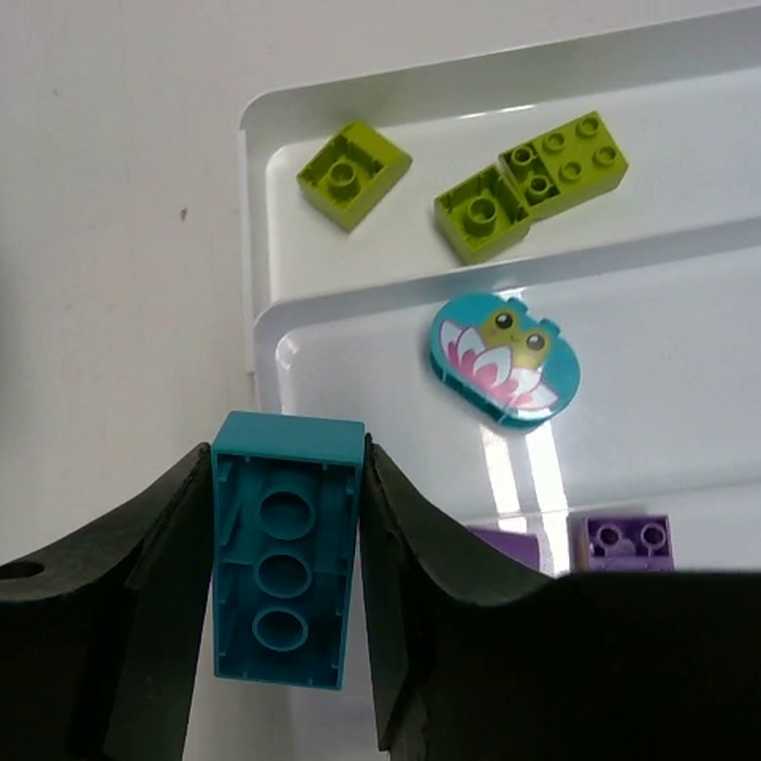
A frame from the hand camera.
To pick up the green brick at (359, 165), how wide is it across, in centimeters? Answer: I'd estimate 4.6 centimeters.
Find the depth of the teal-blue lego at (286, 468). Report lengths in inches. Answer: Maybe 5.3 inches.
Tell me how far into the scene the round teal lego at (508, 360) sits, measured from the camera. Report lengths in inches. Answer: That's 9.8 inches.
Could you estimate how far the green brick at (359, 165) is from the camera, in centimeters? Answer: Somewhere near 30.2 centimeters.
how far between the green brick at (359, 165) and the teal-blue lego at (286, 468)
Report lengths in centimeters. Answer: Estimated: 21.2 centimeters.
